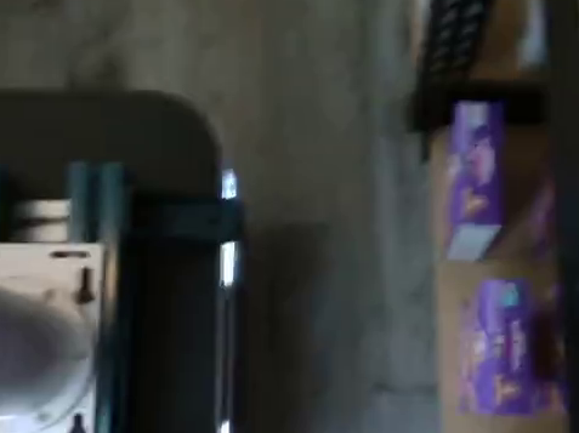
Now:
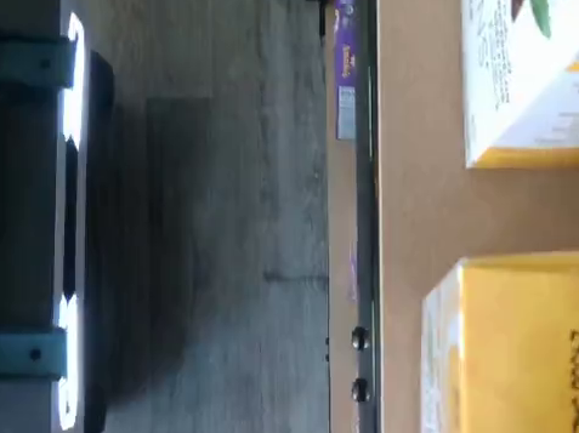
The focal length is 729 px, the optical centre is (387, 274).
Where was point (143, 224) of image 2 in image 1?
[264, 340]
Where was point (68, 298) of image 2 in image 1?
[224, 427]
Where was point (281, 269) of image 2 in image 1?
[390, 380]
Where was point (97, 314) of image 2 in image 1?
hidden
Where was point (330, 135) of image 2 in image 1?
[437, 255]
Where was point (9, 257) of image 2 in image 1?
[178, 393]
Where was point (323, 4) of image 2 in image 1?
[426, 134]
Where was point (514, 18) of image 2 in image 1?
out of view
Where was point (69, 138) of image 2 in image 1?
[227, 282]
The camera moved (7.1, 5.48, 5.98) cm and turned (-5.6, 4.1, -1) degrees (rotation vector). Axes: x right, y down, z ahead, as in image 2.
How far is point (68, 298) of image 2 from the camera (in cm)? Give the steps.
Match in image 1: (224, 427)
Lens distortion: small
Corrected for the turn = (224, 427) rotated by (5.6, -4.1, 1) degrees = (169, 353)
Shift in x = 169 - 68 = 101 px
Pixels from centre = 169 - 387 = -218 px
Depth = (focal length * move right - pixels from centre * move ahead) / shift = (729 * 7.1 - (-218) * 5.98) / 101 = (5175.9 - (-1303.64)) / 101 = 6479.54 / 101 = 64.2 cm
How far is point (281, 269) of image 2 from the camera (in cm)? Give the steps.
Match in image 1: (390, 380)
Lens distortion: small
Corrected for the turn = (390, 380) rotated by (5.6, -4.1, 1) degrees = (337, 308)
Shift in x = 337 - 281 = 56 px
Pixels from centre = 337 - 387 = -50 px
Depth = (focal length * move right - pixels from centre * move ahead) / shift = (729 * 7.1 - (-50) * 5.98) / 56 = (5175.9 - (-299)) / 56 = 5474.9 / 56 = 97.8 cm
